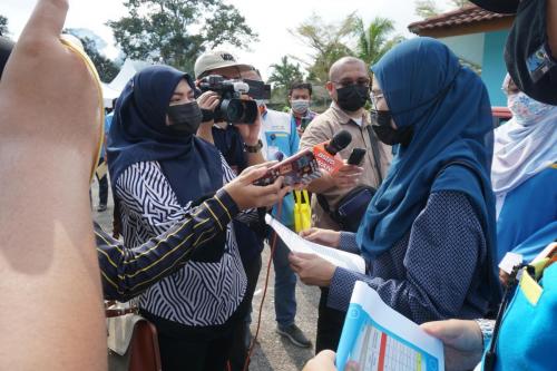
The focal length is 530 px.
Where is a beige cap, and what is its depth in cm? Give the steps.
Pixel: (216, 62)
Endpoints: (195, 64), (251, 66)
Size in pixels = √((251 - 195)² + (66 - 64)²) = 56 px
True size ≈ 21.7 cm
Distance = focal length × true size / size in pixels = 530 × 21.7 / 56 = 205.4 cm
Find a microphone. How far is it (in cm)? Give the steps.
Pixel: (332, 152)
Endpoints: (321, 167), (345, 130)
Size in pixels = √((345 - 321)² + (167 - 130)²) = 44 px
True size ≈ 11.2 cm
Distance = focal length × true size / size in pixels = 530 × 11.2 / 44 = 134.9 cm
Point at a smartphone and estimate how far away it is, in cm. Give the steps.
Pixel: (293, 169)
Endpoints: (253, 183), (318, 164)
Size in pixels = √((318 - 253)² + (183 - 164)²) = 68 px
True size ≈ 15.8 cm
Distance = focal length × true size / size in pixels = 530 × 15.8 / 68 = 123.1 cm
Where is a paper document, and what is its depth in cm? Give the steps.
Pixel: (316, 247)
Endpoints: (265, 221), (364, 270)
Size in pixels = √((364 - 265)² + (270 - 221)²) = 110 px
True size ≈ 27.0 cm
Distance = focal length × true size / size in pixels = 530 × 27.0 / 110 = 130.1 cm
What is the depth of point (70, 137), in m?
0.60
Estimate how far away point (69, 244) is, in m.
0.57
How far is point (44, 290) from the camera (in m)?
0.55
